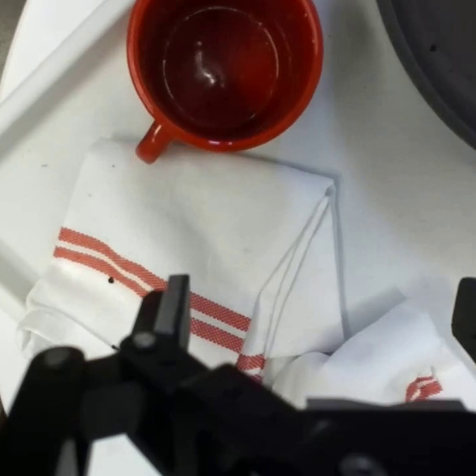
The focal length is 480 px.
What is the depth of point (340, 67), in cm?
30.9
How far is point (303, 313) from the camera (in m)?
0.35
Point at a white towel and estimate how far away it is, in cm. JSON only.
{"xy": [215, 217], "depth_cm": 32.8}
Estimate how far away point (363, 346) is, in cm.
29.8
